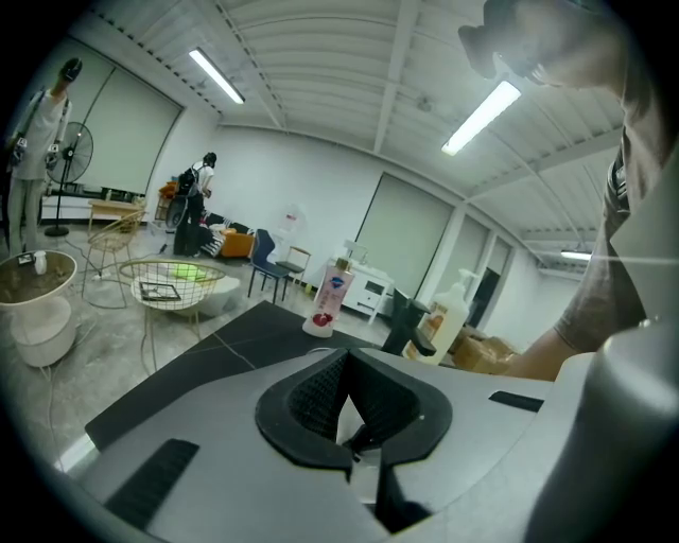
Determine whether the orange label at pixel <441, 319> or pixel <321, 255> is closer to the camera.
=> The orange label at pixel <441, 319>.
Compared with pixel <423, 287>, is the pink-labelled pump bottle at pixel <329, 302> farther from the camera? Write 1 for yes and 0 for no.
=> 0
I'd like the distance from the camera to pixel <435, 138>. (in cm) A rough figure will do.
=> 173 cm.
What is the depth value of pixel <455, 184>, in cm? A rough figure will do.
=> 244 cm.
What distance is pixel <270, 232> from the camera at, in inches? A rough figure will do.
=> 112 in.
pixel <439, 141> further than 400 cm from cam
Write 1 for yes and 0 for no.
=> 0
